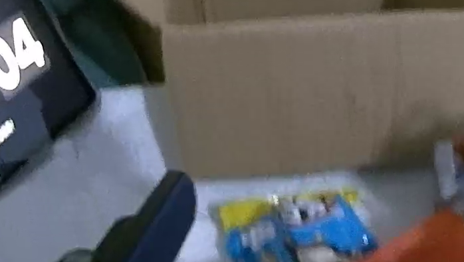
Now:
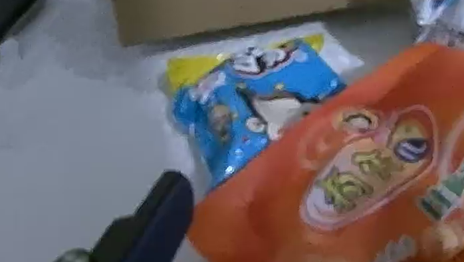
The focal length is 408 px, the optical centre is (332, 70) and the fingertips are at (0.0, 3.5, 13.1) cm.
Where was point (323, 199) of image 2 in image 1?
out of view
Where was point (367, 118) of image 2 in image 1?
out of view
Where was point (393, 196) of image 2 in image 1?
out of view
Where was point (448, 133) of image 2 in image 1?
out of view
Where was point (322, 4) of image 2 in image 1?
[359, 159]
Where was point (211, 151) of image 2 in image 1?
out of view
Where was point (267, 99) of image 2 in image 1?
[308, 249]
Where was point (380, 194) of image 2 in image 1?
out of view
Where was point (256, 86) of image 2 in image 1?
[300, 238]
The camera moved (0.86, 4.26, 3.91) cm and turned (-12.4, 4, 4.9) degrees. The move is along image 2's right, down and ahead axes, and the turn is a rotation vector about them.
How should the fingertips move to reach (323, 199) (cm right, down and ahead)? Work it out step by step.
In image 1: out of view, so can't triangulate
Depth ~ 14.1 cm
Right of the camera = (x - centre x) * depth / focal length = (323 - 332) * 14.1 / 408 = -0.3 cm
Down from the camera = (y - centre y) * depth / focal length = (199 - 70) * 14.1 / 408 = 4.5 cm
Offset = (right, down, depth) - fingertips = (-0.3, 4.5, 14.1) - (0.0, 3.5, 13.1) = (-0.3, 1.0, 1.0) cm
Between the fingers? maybe
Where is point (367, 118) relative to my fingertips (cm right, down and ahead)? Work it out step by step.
In image 1: out of view, so can't triangulate
Depth ~ 17.7 cm
Right of the camera = (x - centre x) * depth / focal length = (367 - 332) * 17.7 / 408 = 1.5 cm
Down from the camera = (y - centre y) * depth / focal length = (118 - 70) * 17.7 / 408 = 2.1 cm
Offset = (right, down, depth) - fingertips = (1.5, 2.1, 17.7) - (0.0, 3.5, 13.1) = (1.5, -1.4, 4.6) cm
Between the fingers? no
